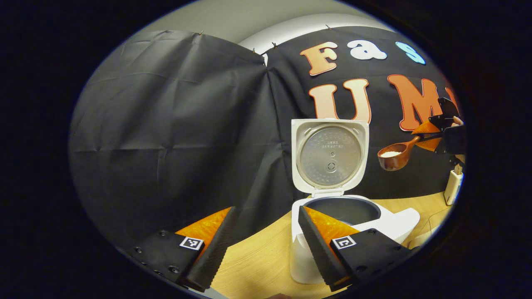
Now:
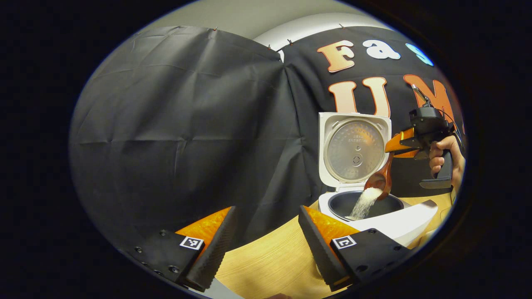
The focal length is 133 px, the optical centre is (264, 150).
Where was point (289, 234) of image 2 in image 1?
[266, 238]
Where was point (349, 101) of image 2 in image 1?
[329, 105]
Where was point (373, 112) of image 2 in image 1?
[353, 115]
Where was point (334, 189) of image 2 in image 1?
[309, 195]
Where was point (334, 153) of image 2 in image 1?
[307, 160]
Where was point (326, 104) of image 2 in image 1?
[306, 108]
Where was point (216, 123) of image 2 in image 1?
[195, 130]
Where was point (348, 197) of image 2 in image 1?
[325, 203]
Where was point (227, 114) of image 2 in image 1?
[206, 121]
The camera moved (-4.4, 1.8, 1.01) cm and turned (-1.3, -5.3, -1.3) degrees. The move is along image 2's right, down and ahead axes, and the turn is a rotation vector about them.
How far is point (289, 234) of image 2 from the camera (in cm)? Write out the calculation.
Match in image 1: (266, 238)
Lens distortion: too large to triangulate
Depth by eye: about 33.0 cm
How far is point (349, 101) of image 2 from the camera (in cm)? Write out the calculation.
Match in image 1: (329, 105)
Lens distortion: too large to triangulate
Depth by eye: about 55.6 cm
